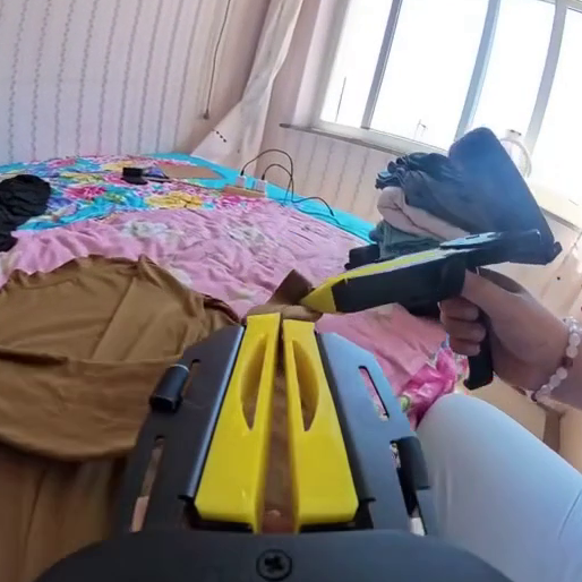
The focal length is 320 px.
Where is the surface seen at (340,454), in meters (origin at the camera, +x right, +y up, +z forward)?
(0.012, -0.039, 0.069)

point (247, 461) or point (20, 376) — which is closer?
point (247, 461)

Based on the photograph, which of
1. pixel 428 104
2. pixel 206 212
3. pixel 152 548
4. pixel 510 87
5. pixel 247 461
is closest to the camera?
pixel 152 548

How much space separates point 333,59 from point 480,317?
8.333 feet

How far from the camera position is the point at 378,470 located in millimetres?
64

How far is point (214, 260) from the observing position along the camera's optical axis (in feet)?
2.503

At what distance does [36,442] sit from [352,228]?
48.19 inches

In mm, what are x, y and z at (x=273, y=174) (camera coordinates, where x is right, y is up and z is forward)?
(-137, 916, 2426)

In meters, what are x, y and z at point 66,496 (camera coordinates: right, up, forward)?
(-0.228, -0.202, 0.228)

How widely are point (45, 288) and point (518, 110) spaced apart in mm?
2251

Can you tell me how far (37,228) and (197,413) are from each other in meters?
0.992

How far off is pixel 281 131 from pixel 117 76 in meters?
1.248

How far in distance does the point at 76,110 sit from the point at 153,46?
64.4 cm

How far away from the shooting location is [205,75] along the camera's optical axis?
1.987 m

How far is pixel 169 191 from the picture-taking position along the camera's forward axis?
1242 millimetres

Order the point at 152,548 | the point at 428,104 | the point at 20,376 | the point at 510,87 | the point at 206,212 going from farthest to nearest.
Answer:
the point at 428,104
the point at 510,87
the point at 206,212
the point at 20,376
the point at 152,548

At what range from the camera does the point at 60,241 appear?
2.165 feet

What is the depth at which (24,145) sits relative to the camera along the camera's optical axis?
1.390 meters

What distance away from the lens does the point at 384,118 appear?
198.4 cm

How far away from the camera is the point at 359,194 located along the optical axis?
2046 mm

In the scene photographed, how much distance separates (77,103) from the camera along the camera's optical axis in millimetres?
1506

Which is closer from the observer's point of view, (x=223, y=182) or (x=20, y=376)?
(x=20, y=376)

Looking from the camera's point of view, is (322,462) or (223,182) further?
(223,182)
